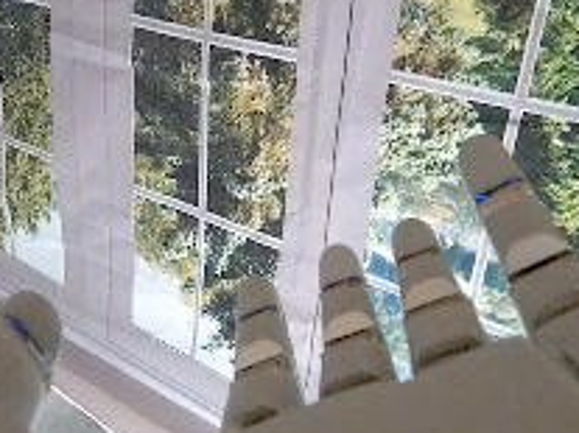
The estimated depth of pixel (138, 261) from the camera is 85 cm.
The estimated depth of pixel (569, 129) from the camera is 53 cm.
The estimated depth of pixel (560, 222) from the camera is 55 cm.
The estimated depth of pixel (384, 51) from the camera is 58 cm.
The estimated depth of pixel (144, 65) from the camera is 75 cm.
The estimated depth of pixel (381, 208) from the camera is 63 cm.
